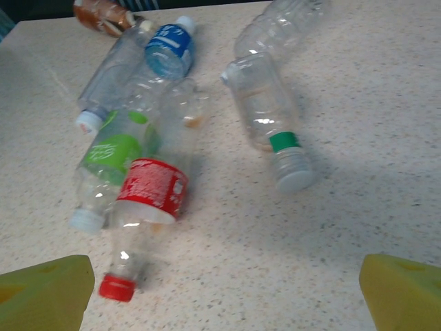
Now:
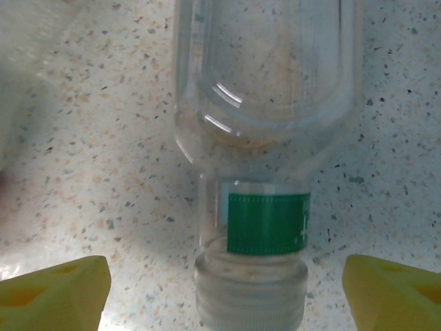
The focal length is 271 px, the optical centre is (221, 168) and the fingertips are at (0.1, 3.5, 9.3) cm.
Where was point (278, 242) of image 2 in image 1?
[289, 143]
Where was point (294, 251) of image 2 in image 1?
[296, 146]
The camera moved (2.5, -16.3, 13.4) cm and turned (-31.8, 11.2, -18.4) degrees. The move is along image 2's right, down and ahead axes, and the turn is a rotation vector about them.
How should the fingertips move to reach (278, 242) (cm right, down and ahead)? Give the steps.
Match in image 1: (289, 143)
Lens distortion: small
Without the rotation = (289, 143) rotated by (31.8, -11.2, 18.4) degrees = (275, -8)
Disparity in y = -8 − 242 = -250 px
Pixels from centre = -8 − 168 = -176 px
Depth = (focal length × move down − pixels from centre × move ahead) ÷ disparity = (271 × (-16.3) − (-176) × 13.4) ÷ (-250) = (-4417.3 − (-2358.4)) ÷ (-250) = -2058.9 ÷ (-250) = 8.2 cm
Right of the camera = (x − centre x) × depth ÷ focal length = (278 − 221) × 8.2 ÷ 271 = 1.7 cm
Down from the camera = (y − centre y) × depth ÷ focal length = (242 − 168) × 8.2 ÷ 271 = 2.2 cm
From the fingertips = (right, down, depth) − fingertips = (1.7, 2.2, 8.2) − (0.1, 3.5, 9.3) = (1.6, -1.3, -1.1) cm
Would the fingertips close on that exact spot? maybe
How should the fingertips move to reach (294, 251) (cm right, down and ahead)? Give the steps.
Match in image 1: (296, 146)
Lens distortion: small
Without the rotation = (296, 146) rotated by (31.8, -11.2, 18.4) degrees = (281, -1)
Disparity in y = -1 − 251 = -252 px
Pixels from centre = -1 − 168 = -169 px
Depth = (focal length × move down − pixels from centre × move ahead) ÷ disparity = (271 × (-16.3) − (-169) × 13.4) ÷ (-252) = (-4417.3 − (-2264.6)) ÷ (-252) = -2152.7 ÷ (-252) = 8.5 cm
Right of the camera = (x − centre x) × depth ÷ focal length = (294 − 221) × 8.5 ÷ 271 = 2.3 cm
Down from the camera = (y − centre y) × depth ÷ focal length = (251 − 168) × 8.5 ÷ 271 = 2.6 cm
From the fingertips = (right, down, depth) − fingertips = (2.3, 2.6, 8.5) − (0.1, 3.5, 9.3) = (2.2, -0.9, -0.8) cm
Would the fingertips close on that exact spot? maybe
